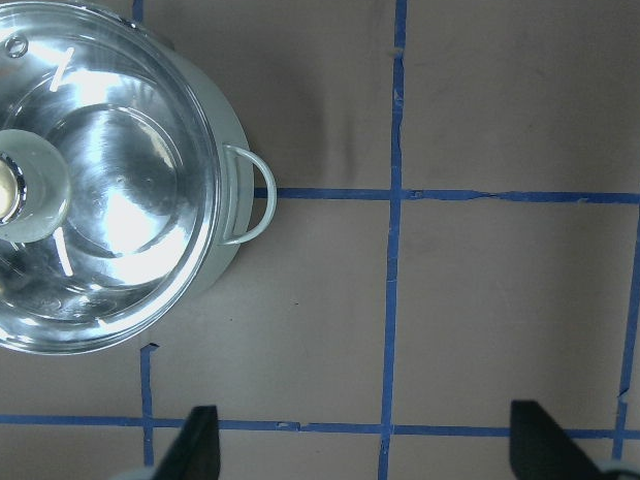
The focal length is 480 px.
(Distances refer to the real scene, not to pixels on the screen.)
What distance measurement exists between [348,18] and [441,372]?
35.0cm

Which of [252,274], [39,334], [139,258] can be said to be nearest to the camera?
[39,334]

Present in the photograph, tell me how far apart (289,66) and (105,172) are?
0.617 feet

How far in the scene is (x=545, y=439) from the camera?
121mm

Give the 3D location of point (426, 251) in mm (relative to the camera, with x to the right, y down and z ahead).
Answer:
(103, 11, 458)

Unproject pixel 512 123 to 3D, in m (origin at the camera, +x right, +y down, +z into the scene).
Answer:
(0.179, -0.108, 0.439)

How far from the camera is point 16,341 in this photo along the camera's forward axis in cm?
35.2

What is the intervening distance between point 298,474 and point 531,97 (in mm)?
436

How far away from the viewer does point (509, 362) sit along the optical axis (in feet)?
1.541

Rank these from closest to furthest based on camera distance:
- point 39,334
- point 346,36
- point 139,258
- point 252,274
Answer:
point 39,334, point 139,258, point 346,36, point 252,274

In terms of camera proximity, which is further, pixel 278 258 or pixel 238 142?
pixel 278 258

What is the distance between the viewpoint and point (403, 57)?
1.428ft

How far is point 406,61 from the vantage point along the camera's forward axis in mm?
436

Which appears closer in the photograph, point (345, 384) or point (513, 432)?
point (513, 432)

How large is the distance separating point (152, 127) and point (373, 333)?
10.95 inches

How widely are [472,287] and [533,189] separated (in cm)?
10.9

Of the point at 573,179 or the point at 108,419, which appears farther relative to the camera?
the point at 108,419

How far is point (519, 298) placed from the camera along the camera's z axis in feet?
1.512

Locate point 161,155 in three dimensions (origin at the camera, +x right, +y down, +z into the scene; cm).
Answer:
(-13.6, -7.3, 41.1)

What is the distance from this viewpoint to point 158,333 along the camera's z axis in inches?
18.93

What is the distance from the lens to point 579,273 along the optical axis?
1.493 ft

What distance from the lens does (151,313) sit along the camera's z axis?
34.7 cm

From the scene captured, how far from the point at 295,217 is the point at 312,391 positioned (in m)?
0.177
